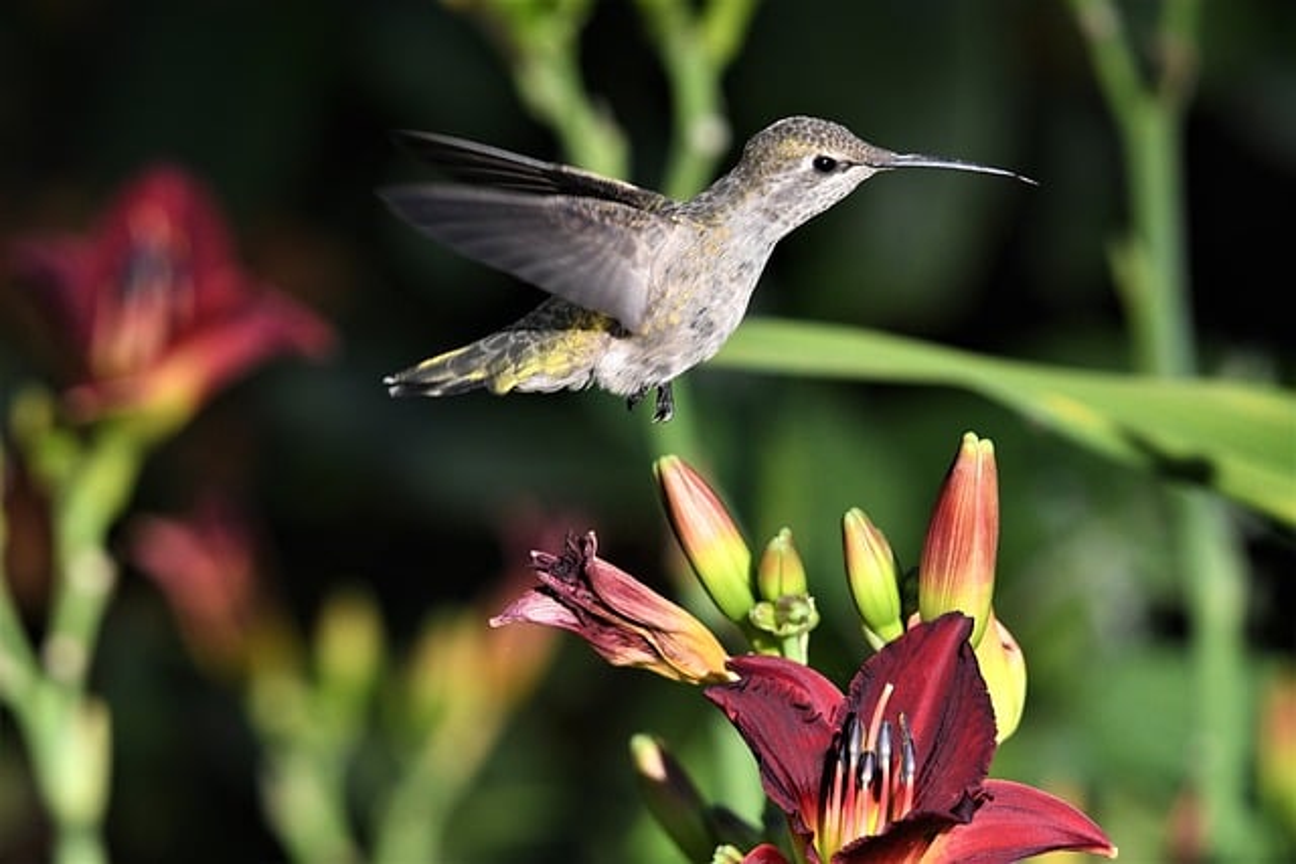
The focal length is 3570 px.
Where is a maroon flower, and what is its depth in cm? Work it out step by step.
Pixel: (158, 302)
Edges: (13, 249), (320, 351)
Apparent size = sqrt((320 - 13)^2 + (351 - 249)^2) = 324 px
Real size ≈ 8.0 cm
Distance = focal length * real size / apparent size = 3570 * 8.0 / 324 = 88.1 cm
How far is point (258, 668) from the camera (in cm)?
100.0
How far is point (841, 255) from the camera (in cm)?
117.4
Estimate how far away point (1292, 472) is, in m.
0.71
